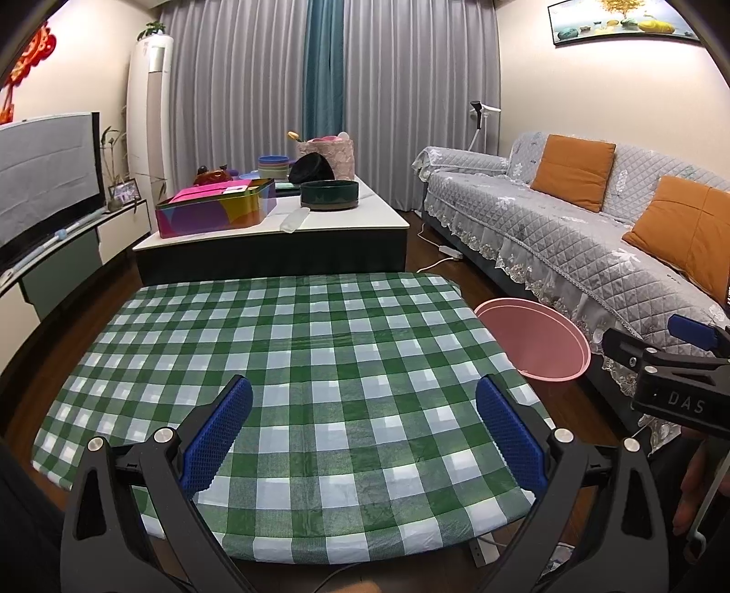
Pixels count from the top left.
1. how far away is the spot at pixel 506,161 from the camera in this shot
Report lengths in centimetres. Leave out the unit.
177.3
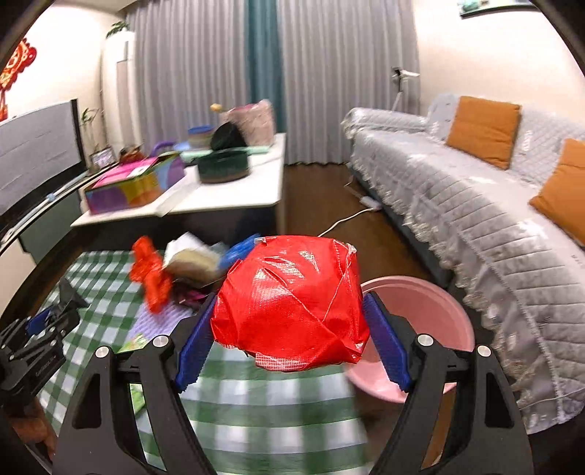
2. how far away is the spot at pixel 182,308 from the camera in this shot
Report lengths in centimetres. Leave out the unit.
30.4
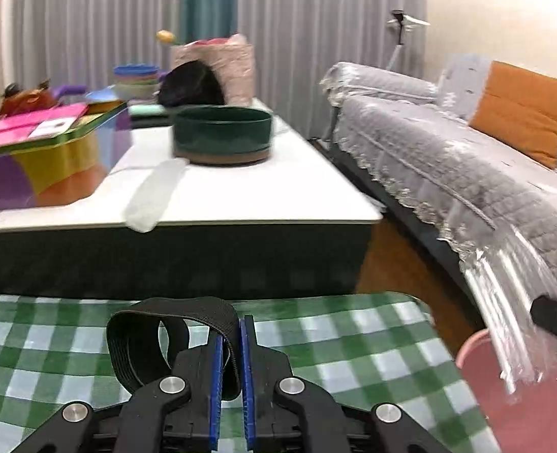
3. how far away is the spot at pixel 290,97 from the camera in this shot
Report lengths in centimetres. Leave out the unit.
205.6
